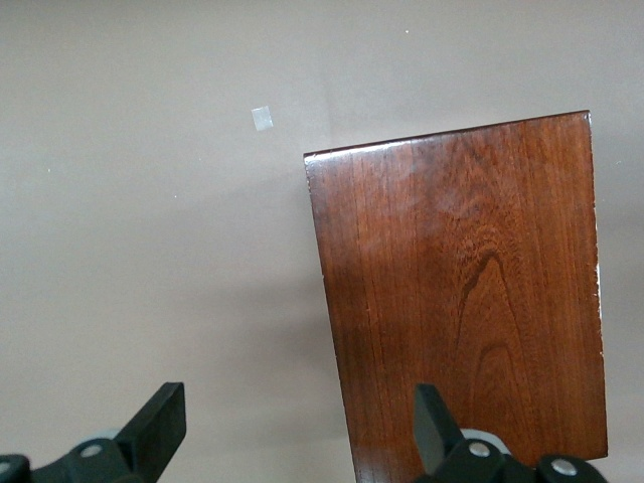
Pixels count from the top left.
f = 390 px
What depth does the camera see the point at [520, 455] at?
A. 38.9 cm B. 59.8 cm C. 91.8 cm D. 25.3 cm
A
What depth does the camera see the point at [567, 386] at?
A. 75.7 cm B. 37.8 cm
B
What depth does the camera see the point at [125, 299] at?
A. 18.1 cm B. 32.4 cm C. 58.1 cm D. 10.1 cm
C
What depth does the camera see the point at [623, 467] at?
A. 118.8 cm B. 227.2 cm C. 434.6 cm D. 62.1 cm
D
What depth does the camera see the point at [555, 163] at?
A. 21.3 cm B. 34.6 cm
B
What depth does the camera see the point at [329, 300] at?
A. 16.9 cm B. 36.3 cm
B
